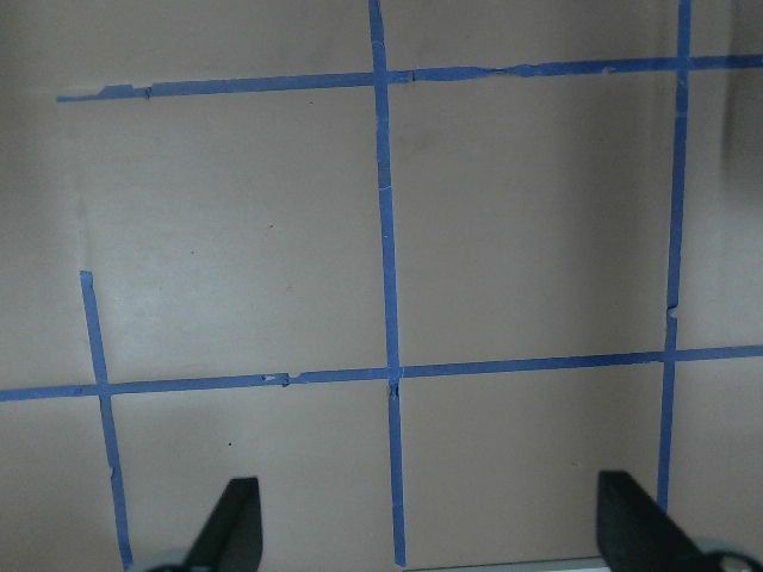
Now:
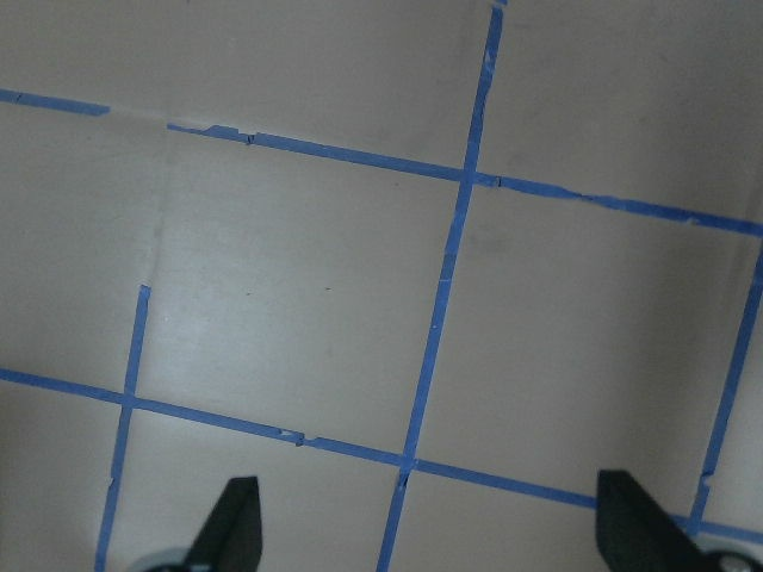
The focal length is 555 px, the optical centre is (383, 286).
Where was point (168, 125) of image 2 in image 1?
[58, 98]
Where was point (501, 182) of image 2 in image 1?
[415, 76]
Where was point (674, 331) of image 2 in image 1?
[613, 182]
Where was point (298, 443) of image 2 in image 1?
[284, 384]
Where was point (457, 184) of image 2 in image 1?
[372, 88]
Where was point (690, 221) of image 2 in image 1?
[606, 70]
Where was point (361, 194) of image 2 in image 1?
[279, 122]
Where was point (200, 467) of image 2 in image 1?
[196, 433]
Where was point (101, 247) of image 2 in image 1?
[27, 243]
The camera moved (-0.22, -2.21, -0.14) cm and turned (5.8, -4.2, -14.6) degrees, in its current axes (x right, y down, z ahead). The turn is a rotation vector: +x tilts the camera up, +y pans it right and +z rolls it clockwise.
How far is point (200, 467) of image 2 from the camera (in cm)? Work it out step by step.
Same point in image 1: (196, 433)
Lens distortion: small
Without the rotation = (196, 433) rotated by (-5.8, 4.2, 14.6) degrees = (197, 442)
Disparity in y = 442 - 467 = -25 px
Pixels from centre = 442 - 286 = 156 px
Depth = (focal length × move down - pixels from centre × move ahead) / disparity = (555 × (-2.21) - 156 × (-0.14)) / (-25) = (-1226.55 - (-21.84)) / (-25) = -1204.71 / (-25) = 48.2 cm
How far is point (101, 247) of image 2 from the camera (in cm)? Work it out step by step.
Same point in image 1: (27, 243)
Lens distortion: small
Without the rotation = (27, 243) rotated by (-5.8, 4.2, 14.6) degrees = (99, 221)
Disparity in y = 221 - 247 = -26 px
Pixels from centre = 221 - 286 = -65 px
Depth = (focal length × move down - pixels from centre × move ahead) / disparity = (555 × (-2.21) - (-65) × (-0.14)) / (-26) = (-1226.55 - 9.1) / (-26) = -1235.65 / (-26) = 47.5 cm
